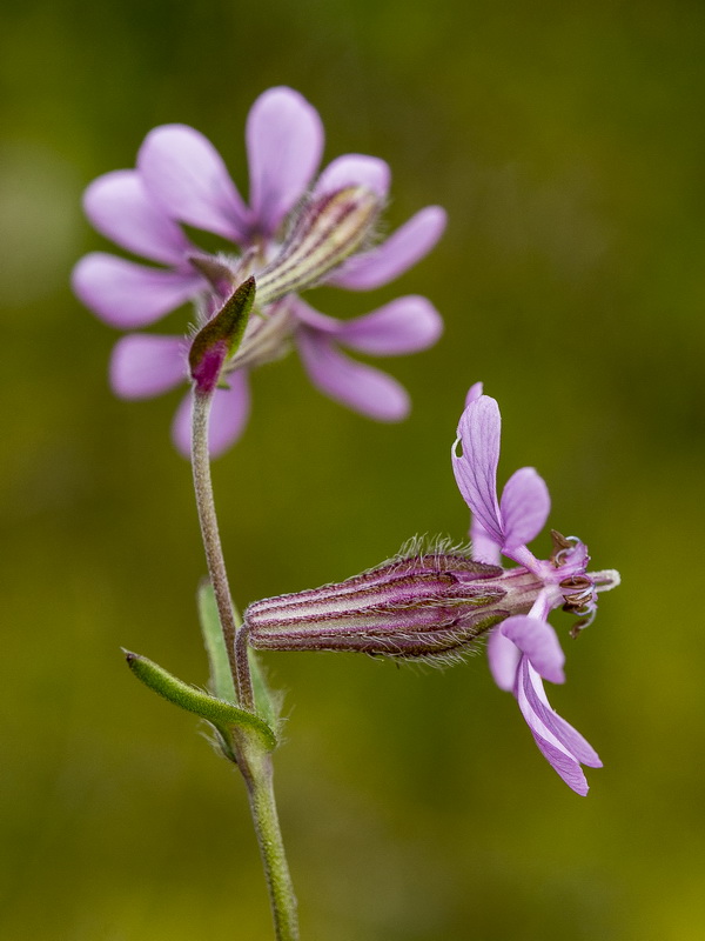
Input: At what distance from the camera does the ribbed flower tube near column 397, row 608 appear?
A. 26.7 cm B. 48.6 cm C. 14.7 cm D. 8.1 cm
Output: D
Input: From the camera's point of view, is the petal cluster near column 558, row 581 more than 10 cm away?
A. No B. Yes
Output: A
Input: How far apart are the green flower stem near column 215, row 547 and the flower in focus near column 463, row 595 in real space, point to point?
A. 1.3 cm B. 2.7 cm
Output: A
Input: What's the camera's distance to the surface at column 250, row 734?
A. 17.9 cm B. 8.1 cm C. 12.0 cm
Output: B
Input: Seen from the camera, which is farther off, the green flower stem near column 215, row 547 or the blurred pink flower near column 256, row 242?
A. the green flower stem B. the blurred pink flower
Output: B
